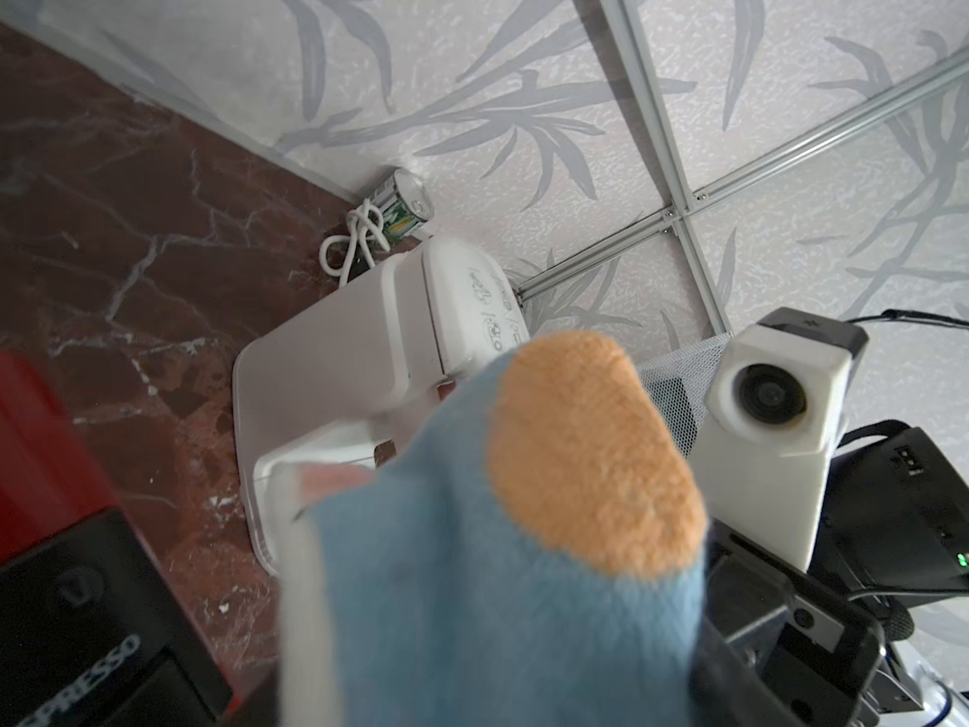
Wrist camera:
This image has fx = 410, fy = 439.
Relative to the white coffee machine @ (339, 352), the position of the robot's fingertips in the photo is lower.
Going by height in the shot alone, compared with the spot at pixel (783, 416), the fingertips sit lower.
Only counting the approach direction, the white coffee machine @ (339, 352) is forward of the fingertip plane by 8 inches.
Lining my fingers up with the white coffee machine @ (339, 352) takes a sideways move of 5 inches to the left.
